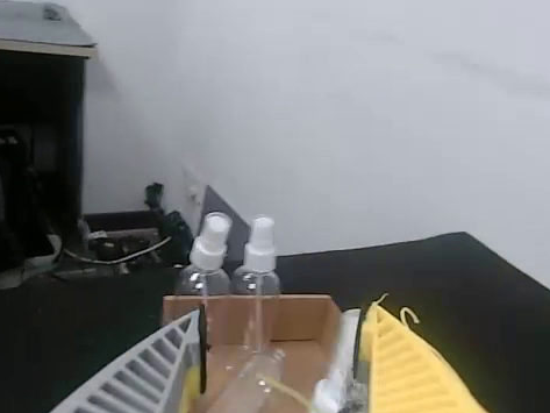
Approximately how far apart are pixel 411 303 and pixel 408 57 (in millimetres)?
424

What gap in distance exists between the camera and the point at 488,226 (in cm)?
77.2

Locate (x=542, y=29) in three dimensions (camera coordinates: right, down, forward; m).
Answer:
(0.342, -0.225, 0.696)

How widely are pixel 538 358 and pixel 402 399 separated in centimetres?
58.0

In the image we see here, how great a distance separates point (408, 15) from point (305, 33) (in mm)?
261

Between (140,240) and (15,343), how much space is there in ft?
4.311

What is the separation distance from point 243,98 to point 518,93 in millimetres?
690

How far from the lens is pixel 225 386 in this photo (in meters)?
0.440

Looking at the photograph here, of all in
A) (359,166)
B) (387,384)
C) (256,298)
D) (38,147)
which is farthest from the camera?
(38,147)

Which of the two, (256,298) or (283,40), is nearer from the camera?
(256,298)

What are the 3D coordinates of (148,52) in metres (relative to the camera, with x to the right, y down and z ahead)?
(-0.374, -0.452, 1.570)

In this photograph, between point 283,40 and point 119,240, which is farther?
point 119,240

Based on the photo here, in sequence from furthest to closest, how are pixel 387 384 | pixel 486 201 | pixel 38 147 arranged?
pixel 38 147 > pixel 486 201 > pixel 387 384

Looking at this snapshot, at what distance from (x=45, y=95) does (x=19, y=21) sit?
0.688ft

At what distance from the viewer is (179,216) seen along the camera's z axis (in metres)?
1.649

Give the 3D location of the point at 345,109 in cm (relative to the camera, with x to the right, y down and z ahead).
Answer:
(13.1, -17.8, 99.0)

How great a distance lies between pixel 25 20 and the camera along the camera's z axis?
148.7cm

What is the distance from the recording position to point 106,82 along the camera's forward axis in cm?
159.6

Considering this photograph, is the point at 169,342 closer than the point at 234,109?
Yes

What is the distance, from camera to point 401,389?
0.323 ft

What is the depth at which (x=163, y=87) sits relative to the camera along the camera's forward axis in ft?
5.281

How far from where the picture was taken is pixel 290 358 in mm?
495

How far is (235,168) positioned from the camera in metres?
1.337
